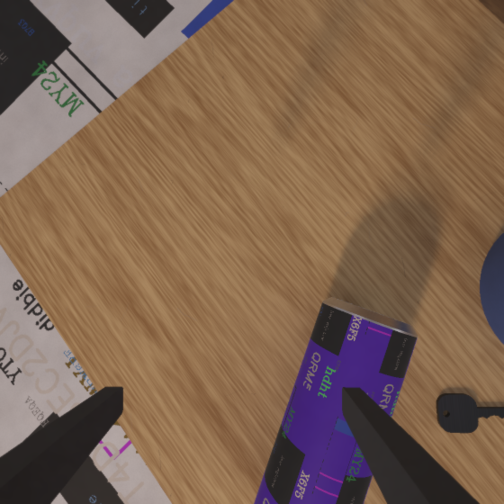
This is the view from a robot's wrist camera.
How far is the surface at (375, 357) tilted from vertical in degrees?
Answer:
85
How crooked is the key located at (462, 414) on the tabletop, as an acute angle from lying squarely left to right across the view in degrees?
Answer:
2
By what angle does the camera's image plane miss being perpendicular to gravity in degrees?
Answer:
8
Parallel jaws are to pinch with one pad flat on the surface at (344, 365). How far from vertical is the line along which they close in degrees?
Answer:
22
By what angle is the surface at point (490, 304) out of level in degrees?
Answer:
87
